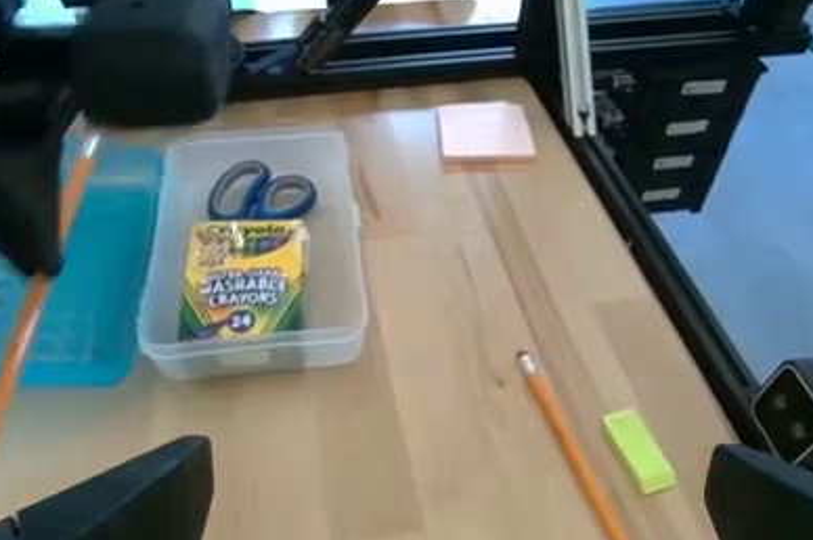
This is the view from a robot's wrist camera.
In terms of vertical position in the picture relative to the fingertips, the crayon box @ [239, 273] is further up.
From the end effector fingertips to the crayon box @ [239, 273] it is 13 inches.
